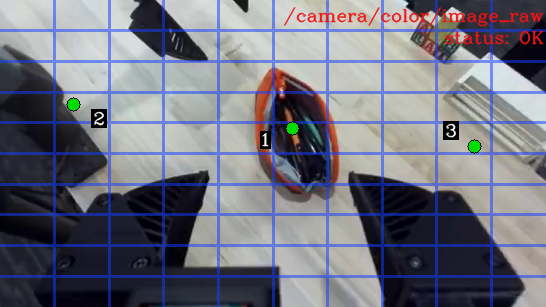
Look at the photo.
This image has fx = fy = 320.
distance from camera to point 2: 564 mm
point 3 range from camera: 573 mm
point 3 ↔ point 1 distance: 342 mm
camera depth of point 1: 523 mm
